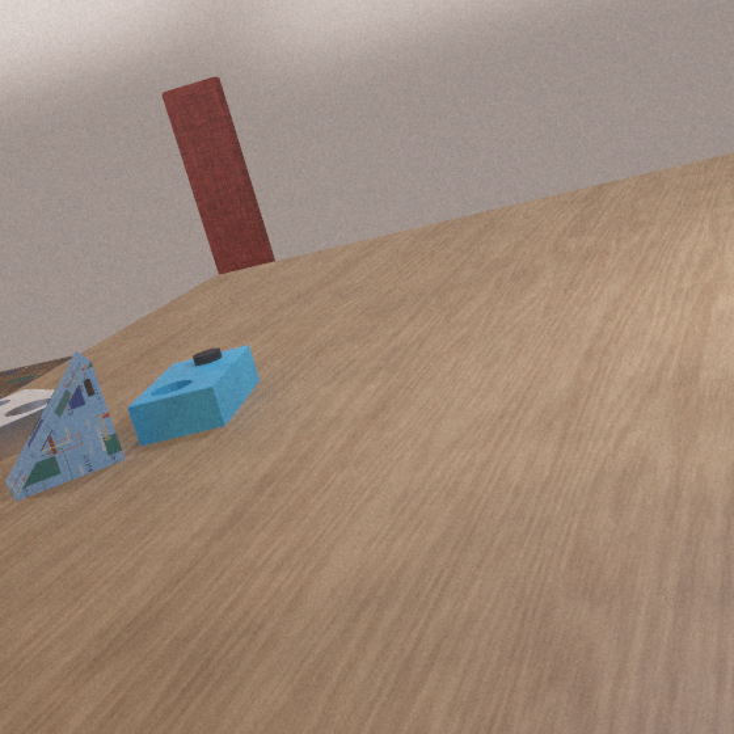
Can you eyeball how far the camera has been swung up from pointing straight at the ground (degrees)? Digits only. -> 77
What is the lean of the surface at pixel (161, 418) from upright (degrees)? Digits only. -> 0
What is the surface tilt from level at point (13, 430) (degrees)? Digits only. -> 89
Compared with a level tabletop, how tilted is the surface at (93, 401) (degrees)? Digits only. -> 90
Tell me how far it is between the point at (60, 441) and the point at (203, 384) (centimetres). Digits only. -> 9.8
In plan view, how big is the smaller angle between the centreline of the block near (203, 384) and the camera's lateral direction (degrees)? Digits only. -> 82
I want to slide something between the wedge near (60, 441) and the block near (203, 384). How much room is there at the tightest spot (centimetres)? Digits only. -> 1.4
